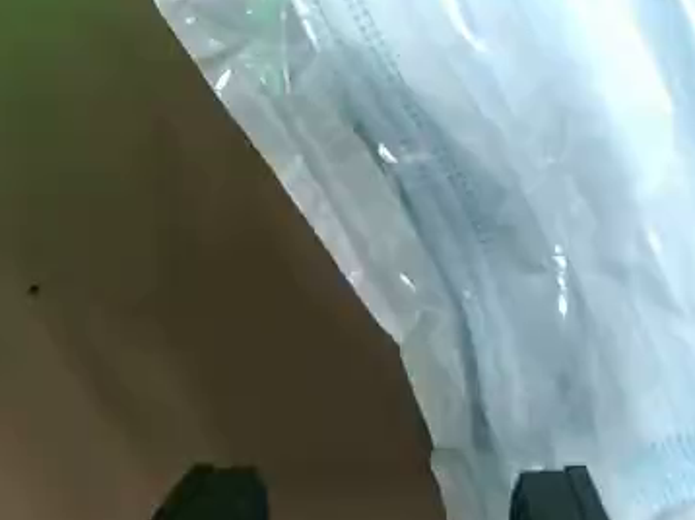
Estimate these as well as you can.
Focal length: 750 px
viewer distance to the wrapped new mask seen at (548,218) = 193 millimetres
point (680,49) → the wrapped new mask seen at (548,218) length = 53 millimetres
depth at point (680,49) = 179 millimetres
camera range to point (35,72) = 266 millimetres
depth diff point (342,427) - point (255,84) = 45 millimetres
